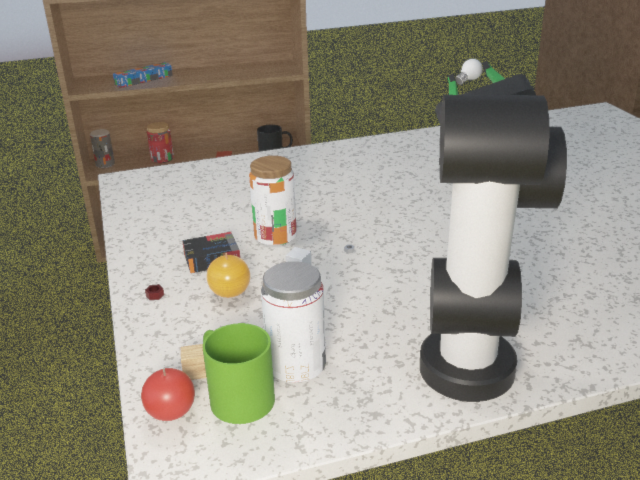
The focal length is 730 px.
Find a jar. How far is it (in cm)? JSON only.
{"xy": [295, 320], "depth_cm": 92.0}
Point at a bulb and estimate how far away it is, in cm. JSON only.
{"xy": [469, 71], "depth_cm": 107.4}
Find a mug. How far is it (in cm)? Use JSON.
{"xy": [239, 382], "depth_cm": 88.0}
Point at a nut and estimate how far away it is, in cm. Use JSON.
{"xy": [154, 292], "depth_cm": 115.5}
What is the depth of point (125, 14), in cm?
238.9
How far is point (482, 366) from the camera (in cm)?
93.8
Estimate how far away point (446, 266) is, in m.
0.902
